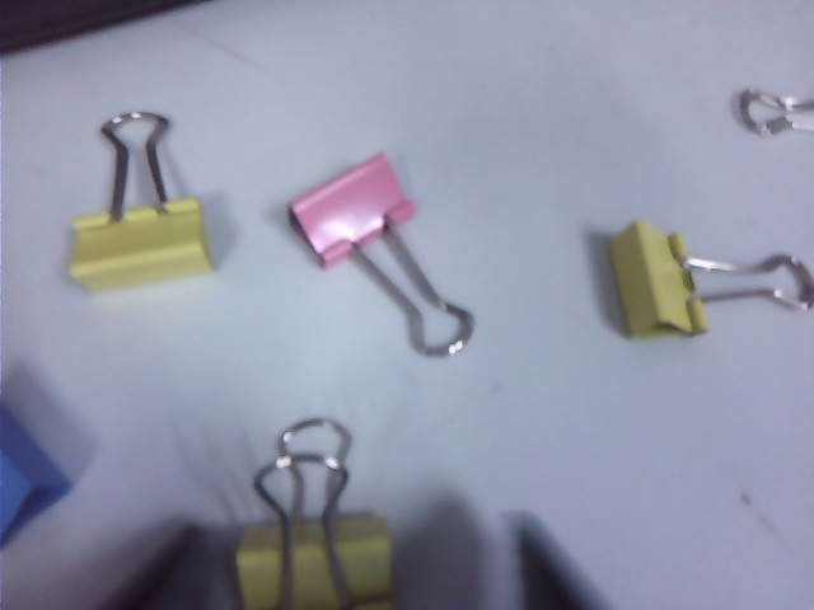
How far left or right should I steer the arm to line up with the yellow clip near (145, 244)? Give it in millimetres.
46 mm to the left
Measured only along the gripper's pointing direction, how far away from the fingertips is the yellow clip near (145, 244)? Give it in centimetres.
4.2 cm
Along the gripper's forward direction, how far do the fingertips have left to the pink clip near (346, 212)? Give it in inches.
2.1 in
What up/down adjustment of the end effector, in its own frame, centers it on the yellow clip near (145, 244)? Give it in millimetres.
34 mm up
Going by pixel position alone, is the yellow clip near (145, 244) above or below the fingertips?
above
